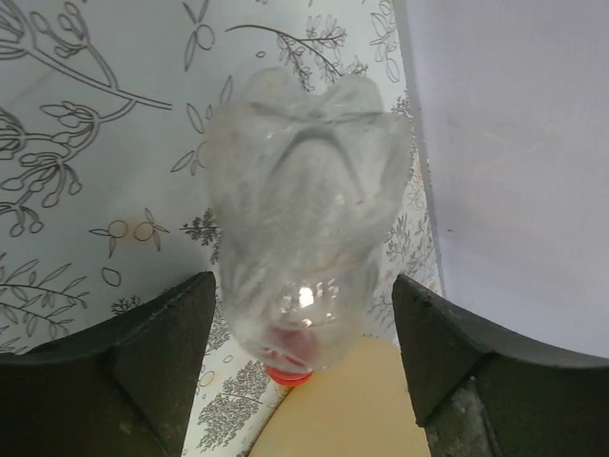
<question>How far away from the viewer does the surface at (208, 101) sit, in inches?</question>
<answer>4.7 in.</answer>
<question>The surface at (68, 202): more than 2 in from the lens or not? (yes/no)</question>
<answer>Yes.</answer>
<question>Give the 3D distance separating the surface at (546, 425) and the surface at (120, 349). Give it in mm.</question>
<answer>78 mm.</answer>
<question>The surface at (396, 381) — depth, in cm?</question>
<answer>26.3 cm.</answer>
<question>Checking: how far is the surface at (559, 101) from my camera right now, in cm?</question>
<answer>20.3 cm.</answer>
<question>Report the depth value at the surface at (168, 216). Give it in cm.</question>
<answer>12.6 cm.</answer>
